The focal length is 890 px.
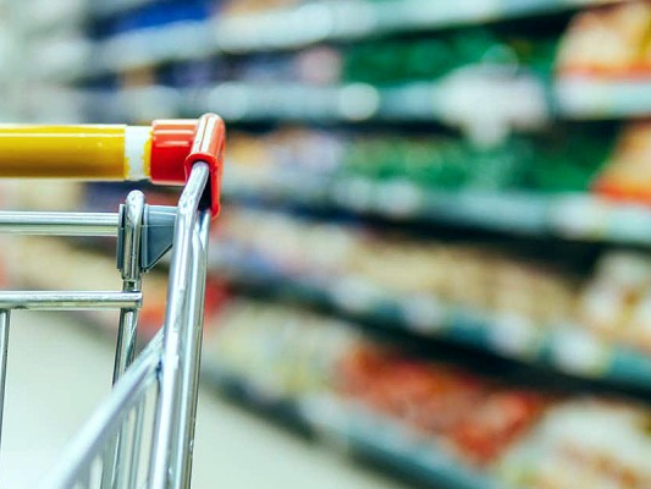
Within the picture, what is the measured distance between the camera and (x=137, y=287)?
0.85 meters

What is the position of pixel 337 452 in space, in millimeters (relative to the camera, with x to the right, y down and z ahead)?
(40, 677, 2889)

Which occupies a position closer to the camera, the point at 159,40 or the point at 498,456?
the point at 498,456

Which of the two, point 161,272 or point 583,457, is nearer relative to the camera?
point 583,457

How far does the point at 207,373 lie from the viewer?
3.57m

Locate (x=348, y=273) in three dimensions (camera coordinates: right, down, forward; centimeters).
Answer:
(8, 9, 291)

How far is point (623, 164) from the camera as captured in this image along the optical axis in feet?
7.16

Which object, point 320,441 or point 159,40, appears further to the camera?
point 159,40

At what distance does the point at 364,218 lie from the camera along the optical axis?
3.21 metres

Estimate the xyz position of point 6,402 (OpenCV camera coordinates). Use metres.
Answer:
(-1.18, 0.59, 3.29)

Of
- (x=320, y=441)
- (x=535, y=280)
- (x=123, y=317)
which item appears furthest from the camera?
(x=320, y=441)

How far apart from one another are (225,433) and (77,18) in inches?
120

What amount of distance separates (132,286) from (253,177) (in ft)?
8.50

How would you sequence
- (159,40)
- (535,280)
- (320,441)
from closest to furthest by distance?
1. (535,280)
2. (320,441)
3. (159,40)

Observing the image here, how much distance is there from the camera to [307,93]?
3.05 m

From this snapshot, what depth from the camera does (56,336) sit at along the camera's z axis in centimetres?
462

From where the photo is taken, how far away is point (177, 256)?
0.70 meters

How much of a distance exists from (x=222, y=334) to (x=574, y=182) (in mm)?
1793

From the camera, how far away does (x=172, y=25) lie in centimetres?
389

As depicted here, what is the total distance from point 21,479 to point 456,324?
51.8 inches

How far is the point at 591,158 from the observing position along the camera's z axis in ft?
7.65

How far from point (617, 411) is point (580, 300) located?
306mm

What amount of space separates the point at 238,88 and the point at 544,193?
163 cm
